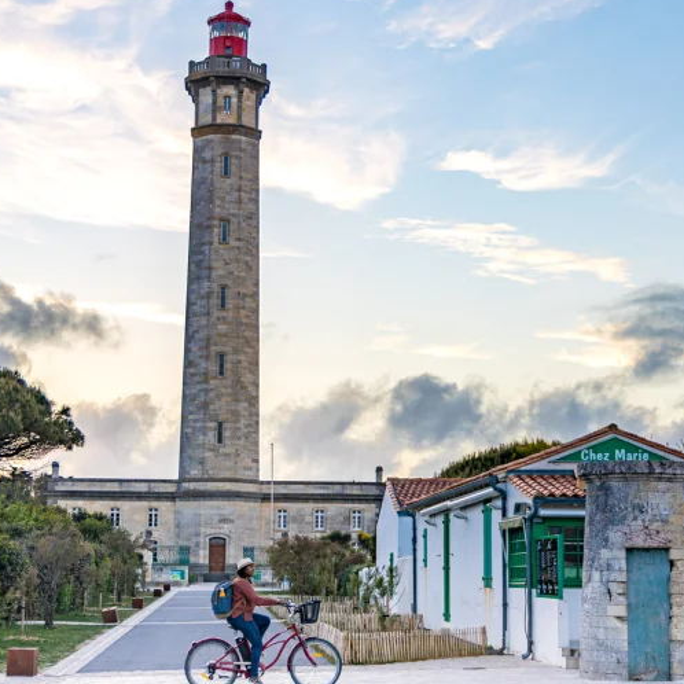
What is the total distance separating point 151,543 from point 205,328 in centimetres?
1329

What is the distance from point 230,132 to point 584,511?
51525 millimetres

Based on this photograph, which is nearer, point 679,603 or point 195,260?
point 679,603

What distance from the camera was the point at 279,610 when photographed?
3683 centimetres

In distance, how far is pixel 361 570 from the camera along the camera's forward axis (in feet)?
125

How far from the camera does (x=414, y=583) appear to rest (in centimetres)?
3112

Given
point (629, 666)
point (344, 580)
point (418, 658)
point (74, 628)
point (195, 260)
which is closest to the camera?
point (629, 666)

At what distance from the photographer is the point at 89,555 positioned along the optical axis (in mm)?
35796

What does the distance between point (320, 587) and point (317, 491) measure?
39.7 m

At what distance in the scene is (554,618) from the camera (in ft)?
62.9

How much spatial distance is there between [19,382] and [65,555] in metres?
29.3

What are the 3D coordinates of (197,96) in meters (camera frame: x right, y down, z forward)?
(-7.57, -12.82, 69.97)

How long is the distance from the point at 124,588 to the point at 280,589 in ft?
26.3

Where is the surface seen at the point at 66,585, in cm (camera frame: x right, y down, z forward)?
(-709, 628, 3452)

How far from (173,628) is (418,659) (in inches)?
451

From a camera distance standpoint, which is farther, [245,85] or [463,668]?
[245,85]

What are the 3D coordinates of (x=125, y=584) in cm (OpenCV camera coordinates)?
(-758, 850, 4697)

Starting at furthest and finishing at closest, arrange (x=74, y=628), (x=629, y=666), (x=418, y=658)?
(x=74, y=628) → (x=418, y=658) → (x=629, y=666)

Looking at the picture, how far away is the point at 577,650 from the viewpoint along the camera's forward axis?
18.7m

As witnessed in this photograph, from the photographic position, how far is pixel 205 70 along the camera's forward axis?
226 ft

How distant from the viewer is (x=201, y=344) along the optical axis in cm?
6782

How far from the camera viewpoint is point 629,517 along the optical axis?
17.2m

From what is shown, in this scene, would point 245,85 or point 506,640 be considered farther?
point 245,85
